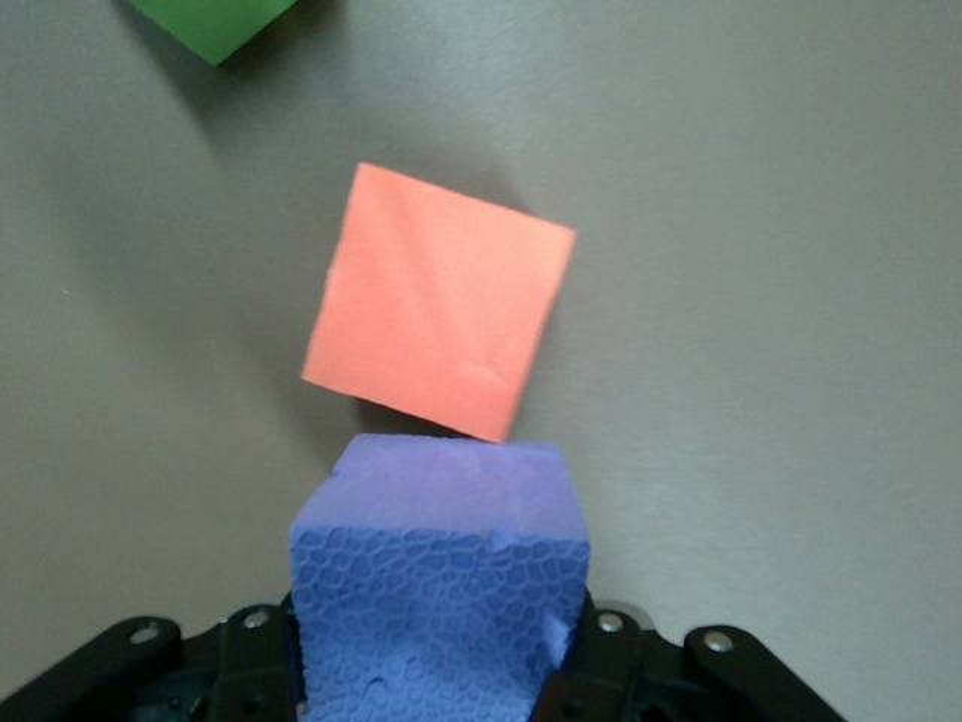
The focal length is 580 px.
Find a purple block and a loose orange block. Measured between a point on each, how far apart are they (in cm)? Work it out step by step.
Purple block: at (438, 588), depth ≈ 11.4 cm
Loose orange block: at (439, 319), depth ≈ 15.9 cm
Difference across the image ≈ 5.6 cm
Depth difference = 15.9 - 11.4 = 4.5 cm
Total distance = sqrt(difference across the image^2 + depth difference^2) = sqrt(5.6^2 + 4.5^2) = 7.2 cm
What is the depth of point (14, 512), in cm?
23.0
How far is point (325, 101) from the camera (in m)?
0.206
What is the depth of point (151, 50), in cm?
20.3
